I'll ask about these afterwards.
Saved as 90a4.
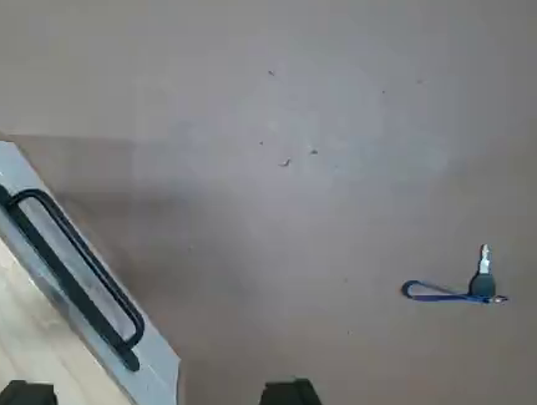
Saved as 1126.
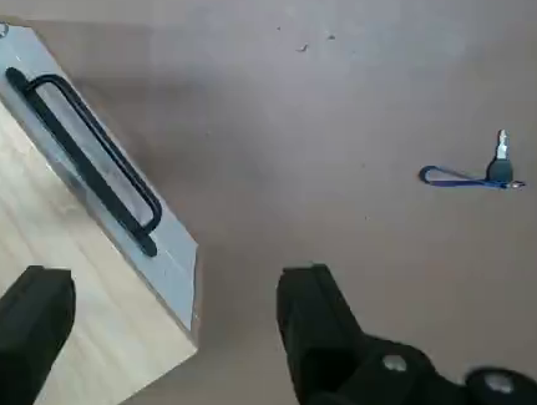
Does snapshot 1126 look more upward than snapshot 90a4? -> No.
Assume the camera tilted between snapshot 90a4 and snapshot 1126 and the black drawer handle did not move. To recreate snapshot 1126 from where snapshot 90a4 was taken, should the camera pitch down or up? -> Down.
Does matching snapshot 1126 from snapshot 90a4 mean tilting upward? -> No.
